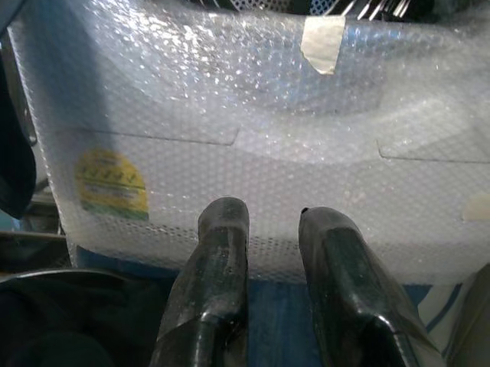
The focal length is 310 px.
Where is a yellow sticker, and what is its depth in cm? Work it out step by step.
Location: (109, 183)
Edge pixels: (75, 177), (145, 189)
Span in pixels = √((145 − 75)² + (189 − 177)²) = 71 px
Physical span ≈ 7.7 cm
Distance = focal length × physical span ÷ span in pixels = 310 × 7.7 ÷ 71 = 33.6 cm
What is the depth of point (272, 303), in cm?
38.9
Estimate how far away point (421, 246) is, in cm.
35.0
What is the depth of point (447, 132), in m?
0.287
